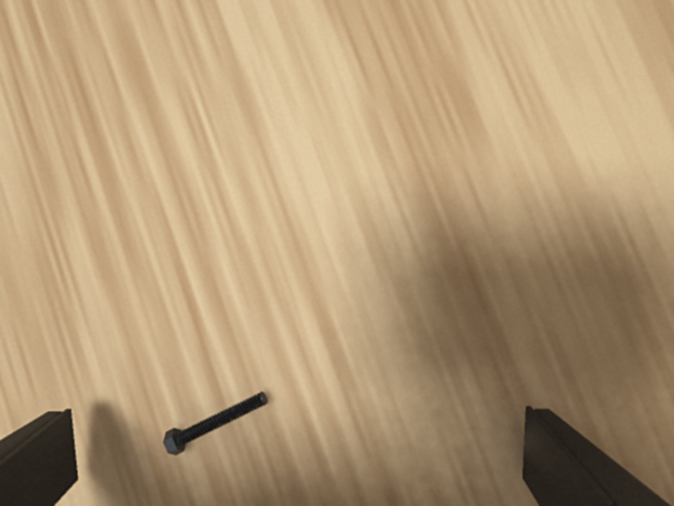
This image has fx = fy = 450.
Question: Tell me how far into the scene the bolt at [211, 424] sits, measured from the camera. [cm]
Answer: ~9.4 centimeters

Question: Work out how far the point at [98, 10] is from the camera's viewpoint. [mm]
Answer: ~105 millimeters

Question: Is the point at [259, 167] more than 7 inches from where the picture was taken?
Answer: No

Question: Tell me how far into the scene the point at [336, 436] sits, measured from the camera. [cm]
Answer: ~9.5 centimeters

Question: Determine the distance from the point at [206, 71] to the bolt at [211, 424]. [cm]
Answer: ~7.7 centimeters

